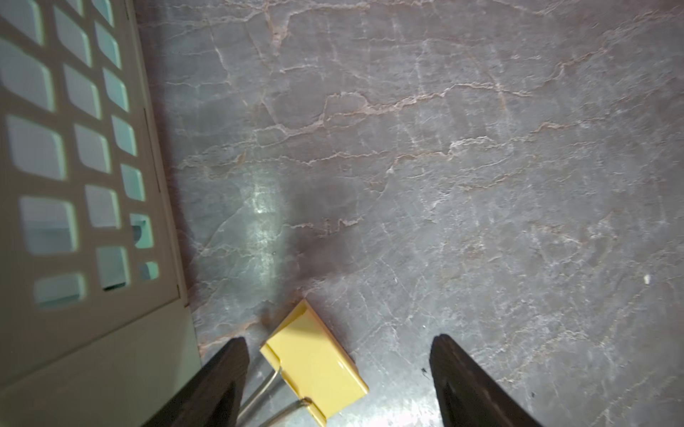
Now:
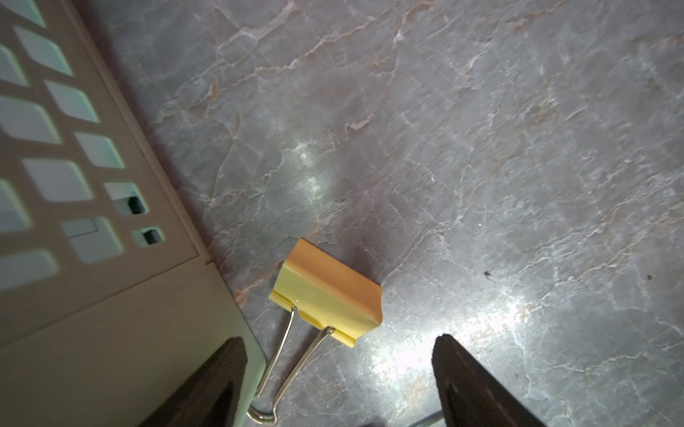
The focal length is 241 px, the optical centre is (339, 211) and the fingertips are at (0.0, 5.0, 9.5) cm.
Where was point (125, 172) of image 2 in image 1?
[144, 205]
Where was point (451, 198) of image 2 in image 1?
[407, 299]
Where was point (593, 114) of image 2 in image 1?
[505, 262]
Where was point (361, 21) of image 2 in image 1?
[367, 151]
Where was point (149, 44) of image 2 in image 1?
[196, 106]
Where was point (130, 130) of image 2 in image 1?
[156, 168]
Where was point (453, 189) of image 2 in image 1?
[409, 292]
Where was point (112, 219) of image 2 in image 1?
[128, 249]
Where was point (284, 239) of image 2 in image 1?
[262, 302]
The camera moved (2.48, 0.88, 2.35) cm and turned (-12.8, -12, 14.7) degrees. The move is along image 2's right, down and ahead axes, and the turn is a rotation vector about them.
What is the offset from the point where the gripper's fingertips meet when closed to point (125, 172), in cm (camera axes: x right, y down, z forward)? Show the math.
Same point in image 1: (144, 205)
Lens distortion: small
With the camera's turn undone = (144, 205) rotated by (12.8, 12, -14.7) degrees = (213, 193)
Shift in x = 213 - 125 = 88 px
Pixels from centre = 213 - 339 = -126 px
Depth = (focal length · move right - pixels from centre · move ahead) / shift = (241 · 2.48 - (-126) · 2.35) / 88 = (597.68 - (-296.1)) / 88 = 893.78 / 88 = 10.2 cm
Right of the camera = (x - centre x) · depth / focal length = (125 - 339) · 10.2 / 241 = -9.1 cm
Down from the camera = (y - centre y) · depth / focal length = (172 - 211) · 10.2 / 241 = -1.7 cm
Offset = (right, down, depth) - fingertips = (-9.1, -1.7, 10.2) - (0.0, 5.0, 9.5) = (-9.1, -6.7, 0.7) cm
Between the fingers? no
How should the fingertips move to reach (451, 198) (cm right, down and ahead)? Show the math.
Same point in image 1: (407, 299)
Lens distortion: small
With the camera's turn undone = (407, 299) rotated by (12.8, 12, -14.7) degrees = (475, 220)
Shift in x = 475 - 451 = 24 px
Pixels from centre = 475 - 339 = 136 px
Depth = (focal length · move right - pixels from centre · move ahead) / shift = (241 · 2.48 - 136 · 2.35) / 24 = (597.68 - 319.6) / 24 = 278.08 / 24 = 11.6 cm
Right of the camera = (x - centre x) · depth / focal length = (451 - 339) · 11.6 / 241 = 5.4 cm
Down from the camera = (y - centre y) · depth / focal length = (198 - 211) · 11.6 / 241 = -0.6 cm
Offset = (right, down, depth) - fingertips = (5.4, -0.6, 11.6) - (0.0, 5.0, 9.5) = (5.4, -5.6, 2.1) cm
Between the fingers? no
